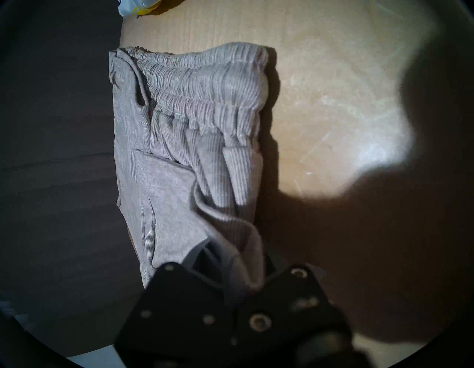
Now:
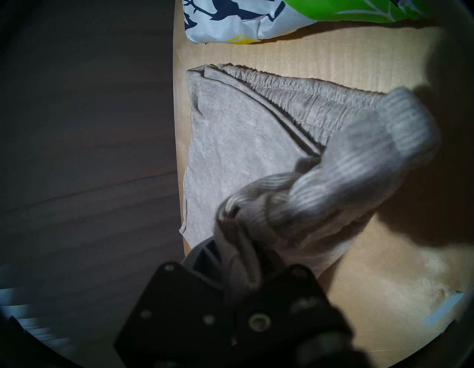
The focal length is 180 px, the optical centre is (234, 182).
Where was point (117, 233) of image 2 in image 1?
[70, 209]
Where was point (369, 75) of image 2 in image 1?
[211, 24]
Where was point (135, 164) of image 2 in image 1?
[92, 139]
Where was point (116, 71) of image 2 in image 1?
[84, 44]
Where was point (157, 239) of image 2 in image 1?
[111, 221]
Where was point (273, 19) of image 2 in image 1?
out of view
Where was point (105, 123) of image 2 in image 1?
[66, 95]
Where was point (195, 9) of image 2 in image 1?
out of view
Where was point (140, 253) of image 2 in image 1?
[93, 233]
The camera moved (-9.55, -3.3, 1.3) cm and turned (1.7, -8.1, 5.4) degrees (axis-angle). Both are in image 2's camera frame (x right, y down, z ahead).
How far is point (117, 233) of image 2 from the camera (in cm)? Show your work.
Match in image 1: (70, 209)
Lens distortion: too large to triangulate
Estimated depth: about 101.0 cm
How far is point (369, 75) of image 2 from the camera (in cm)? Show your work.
Match in image 1: (211, 24)
Lens distortion: too large to triangulate
Estimated depth: about 9.7 cm
